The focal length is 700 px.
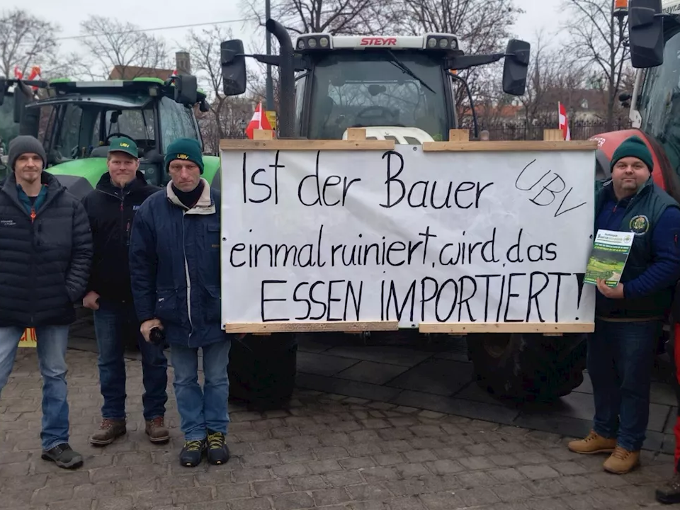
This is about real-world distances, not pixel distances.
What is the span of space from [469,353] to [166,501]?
2671 mm

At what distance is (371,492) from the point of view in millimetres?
3646

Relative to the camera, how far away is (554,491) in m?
3.64

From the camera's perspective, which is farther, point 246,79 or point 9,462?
point 246,79

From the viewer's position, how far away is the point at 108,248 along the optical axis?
13.7ft

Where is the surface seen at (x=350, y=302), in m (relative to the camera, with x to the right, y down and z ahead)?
(0.06, 0.28, 4.04)

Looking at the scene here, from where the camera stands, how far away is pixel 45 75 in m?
31.9

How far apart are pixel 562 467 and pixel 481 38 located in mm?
19099

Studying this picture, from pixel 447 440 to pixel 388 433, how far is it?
1.25ft

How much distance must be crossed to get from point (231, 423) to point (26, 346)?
234cm

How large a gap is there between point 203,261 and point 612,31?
2220 centimetres

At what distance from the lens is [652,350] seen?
12.3 ft

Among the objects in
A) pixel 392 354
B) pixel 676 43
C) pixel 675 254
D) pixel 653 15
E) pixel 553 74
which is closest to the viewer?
pixel 675 254

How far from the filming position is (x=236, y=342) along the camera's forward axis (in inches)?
184

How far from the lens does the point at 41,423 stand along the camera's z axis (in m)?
4.56

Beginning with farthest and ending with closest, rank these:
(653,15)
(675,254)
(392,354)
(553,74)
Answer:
1. (553,74)
2. (392,354)
3. (653,15)
4. (675,254)

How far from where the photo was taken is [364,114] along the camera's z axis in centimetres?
590

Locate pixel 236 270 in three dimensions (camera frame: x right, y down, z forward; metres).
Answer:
(-0.58, 0.09, 3.95)

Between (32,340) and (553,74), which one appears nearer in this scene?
(32,340)

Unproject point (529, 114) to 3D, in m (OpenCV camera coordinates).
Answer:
(6.88, -5.10, 25.19)

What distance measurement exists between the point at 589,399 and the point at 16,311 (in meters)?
3.87

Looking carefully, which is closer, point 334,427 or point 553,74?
point 334,427

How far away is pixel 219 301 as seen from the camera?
395 centimetres
